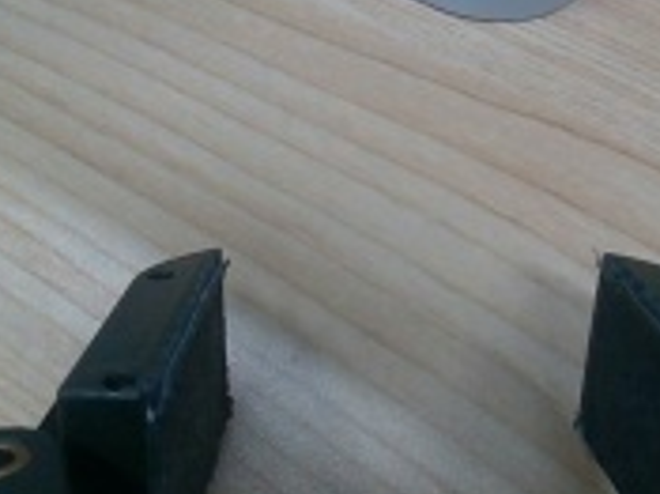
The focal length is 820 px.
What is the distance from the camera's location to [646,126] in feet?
0.466

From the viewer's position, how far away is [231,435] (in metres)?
0.109

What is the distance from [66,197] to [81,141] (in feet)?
0.037

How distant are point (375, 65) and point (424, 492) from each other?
76 millimetres

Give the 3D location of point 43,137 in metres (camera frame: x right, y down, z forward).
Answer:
(-0.047, -0.018, 0.134)

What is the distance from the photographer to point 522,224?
130mm

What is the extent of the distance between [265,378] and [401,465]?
22 mm

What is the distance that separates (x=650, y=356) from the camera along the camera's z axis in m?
0.080

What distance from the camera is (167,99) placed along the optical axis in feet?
0.459

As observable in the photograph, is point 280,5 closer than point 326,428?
No

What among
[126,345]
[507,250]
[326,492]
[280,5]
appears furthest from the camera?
[280,5]

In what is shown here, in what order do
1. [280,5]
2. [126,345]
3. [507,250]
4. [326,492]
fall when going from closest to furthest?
[126,345]
[326,492]
[507,250]
[280,5]

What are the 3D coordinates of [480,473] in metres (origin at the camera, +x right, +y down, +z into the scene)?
(0.020, 0.030, 0.108)

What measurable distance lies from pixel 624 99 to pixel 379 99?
4.3cm

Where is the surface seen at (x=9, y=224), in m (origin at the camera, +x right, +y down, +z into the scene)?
(-0.049, -0.003, 0.125)

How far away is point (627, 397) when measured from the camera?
0.276 feet

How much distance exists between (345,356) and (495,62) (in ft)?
0.212

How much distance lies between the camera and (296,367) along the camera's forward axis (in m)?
0.115

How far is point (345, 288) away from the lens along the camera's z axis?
0.122 m

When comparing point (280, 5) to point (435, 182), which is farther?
point (280, 5)

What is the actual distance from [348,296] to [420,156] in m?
0.029

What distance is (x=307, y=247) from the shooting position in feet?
0.412
